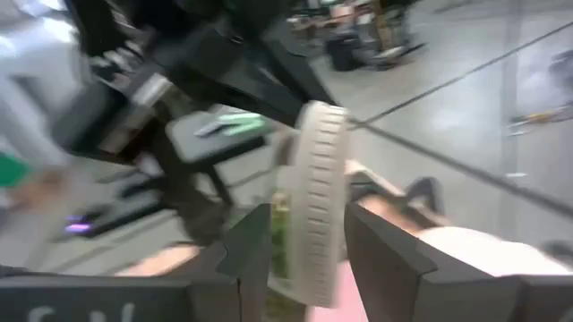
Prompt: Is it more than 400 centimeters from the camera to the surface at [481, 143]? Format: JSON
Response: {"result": false}

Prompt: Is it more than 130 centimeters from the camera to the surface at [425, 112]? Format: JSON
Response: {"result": true}

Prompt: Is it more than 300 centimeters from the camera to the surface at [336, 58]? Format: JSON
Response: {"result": true}

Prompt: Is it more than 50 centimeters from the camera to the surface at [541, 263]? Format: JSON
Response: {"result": false}

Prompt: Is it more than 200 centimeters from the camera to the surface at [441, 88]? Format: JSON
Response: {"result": true}

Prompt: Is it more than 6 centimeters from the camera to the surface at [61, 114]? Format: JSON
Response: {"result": true}

